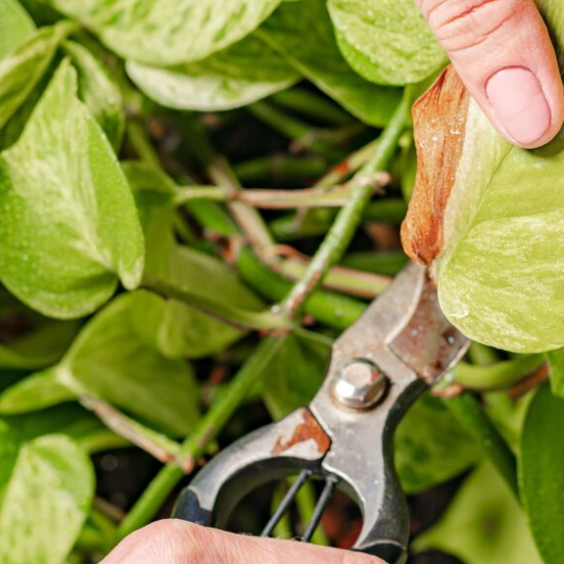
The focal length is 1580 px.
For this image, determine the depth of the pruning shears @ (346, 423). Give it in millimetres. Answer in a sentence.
The depth of the pruning shears @ (346, 423) is 347 mm.
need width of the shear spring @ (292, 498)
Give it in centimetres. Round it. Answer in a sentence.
The real-world width of the shear spring @ (292, 498) is close to 1 cm.
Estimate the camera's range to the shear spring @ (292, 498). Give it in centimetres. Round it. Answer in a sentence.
The camera sees the shear spring @ (292, 498) at a depth of 33 cm.
